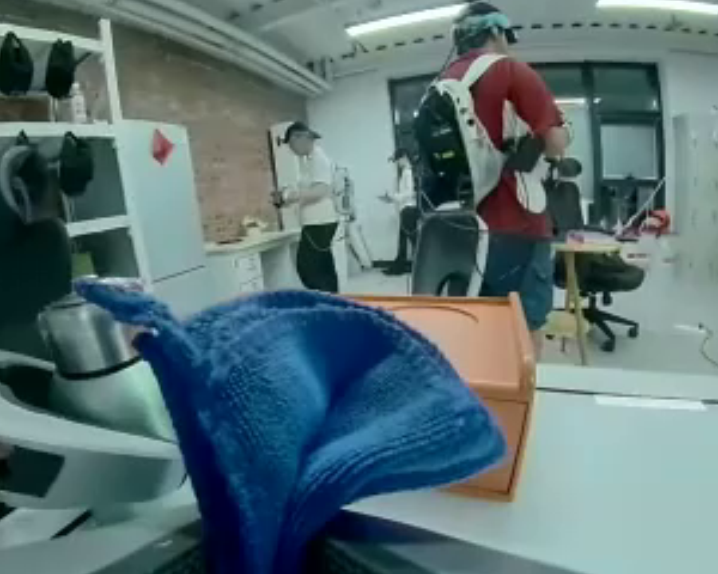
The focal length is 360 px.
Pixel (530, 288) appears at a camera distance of 123.0 centimetres.
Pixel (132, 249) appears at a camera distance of 151.0 centimetres.
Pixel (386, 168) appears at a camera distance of 505.1 centimetres.
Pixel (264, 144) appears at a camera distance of 391.6 centimetres.
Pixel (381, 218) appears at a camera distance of 514.8 centimetres.
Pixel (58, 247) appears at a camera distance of 43.1 centimetres.
